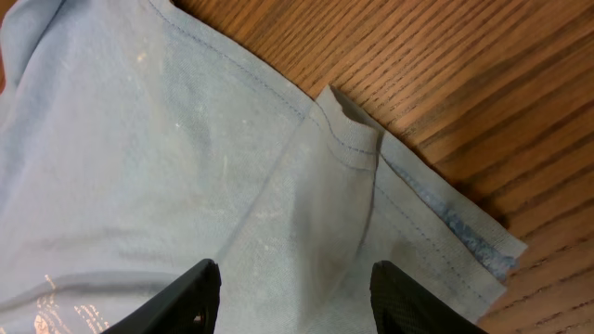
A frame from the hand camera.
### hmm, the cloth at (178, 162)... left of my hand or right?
left

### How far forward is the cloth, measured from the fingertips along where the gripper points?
9.4 cm

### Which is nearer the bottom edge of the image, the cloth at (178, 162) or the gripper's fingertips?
the gripper's fingertips

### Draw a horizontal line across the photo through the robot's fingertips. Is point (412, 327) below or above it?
below

